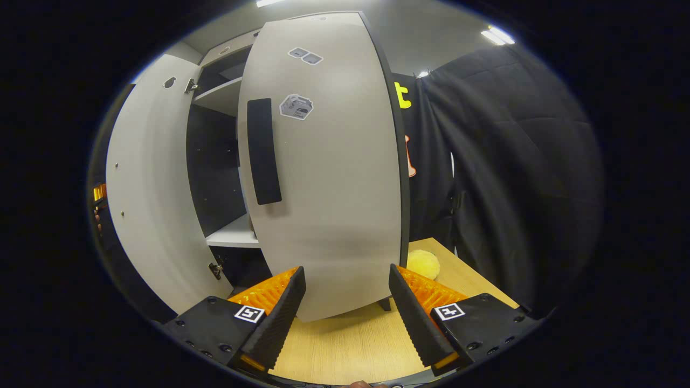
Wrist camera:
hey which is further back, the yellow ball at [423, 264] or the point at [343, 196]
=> yellow ball at [423, 264]
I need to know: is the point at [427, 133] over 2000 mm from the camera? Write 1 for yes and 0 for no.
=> 0
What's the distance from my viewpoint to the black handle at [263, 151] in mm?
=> 186
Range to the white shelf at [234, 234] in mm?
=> 379
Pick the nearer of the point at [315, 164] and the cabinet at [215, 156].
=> point at [315, 164]
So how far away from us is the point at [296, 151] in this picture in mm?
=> 226
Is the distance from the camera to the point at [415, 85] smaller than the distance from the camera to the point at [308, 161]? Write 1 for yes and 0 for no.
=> 0
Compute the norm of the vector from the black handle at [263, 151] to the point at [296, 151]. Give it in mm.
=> 52
